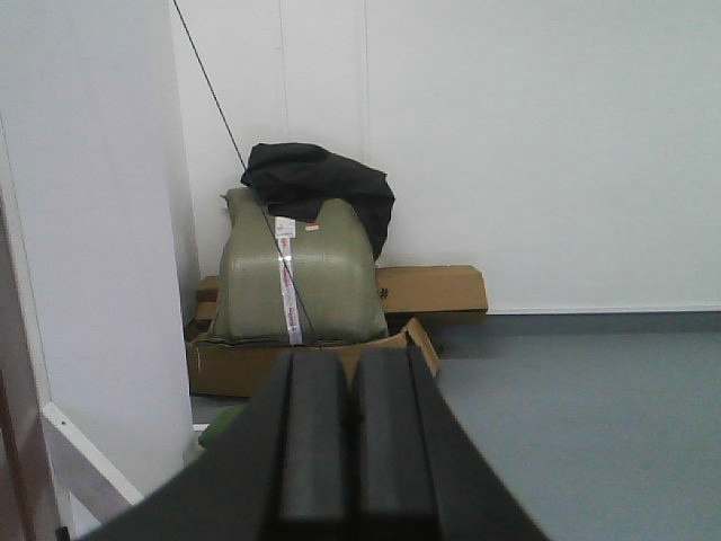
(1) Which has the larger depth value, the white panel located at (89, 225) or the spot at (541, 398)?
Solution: The spot at (541, 398) is further.
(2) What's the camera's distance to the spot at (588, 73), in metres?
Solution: That's 2.25 m.
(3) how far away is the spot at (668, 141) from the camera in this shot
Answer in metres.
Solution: 2.32 m, roughly.
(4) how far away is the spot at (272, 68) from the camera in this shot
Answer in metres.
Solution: That's 2.29 m.
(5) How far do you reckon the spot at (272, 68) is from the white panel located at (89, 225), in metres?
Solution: Looks like 1.40 m.
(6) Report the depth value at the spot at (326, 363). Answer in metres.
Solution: It's roughly 0.10 m from the lens.
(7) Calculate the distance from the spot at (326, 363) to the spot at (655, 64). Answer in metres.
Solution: Best guess: 2.57 m.
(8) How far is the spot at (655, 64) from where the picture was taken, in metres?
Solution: It's 2.24 m away.
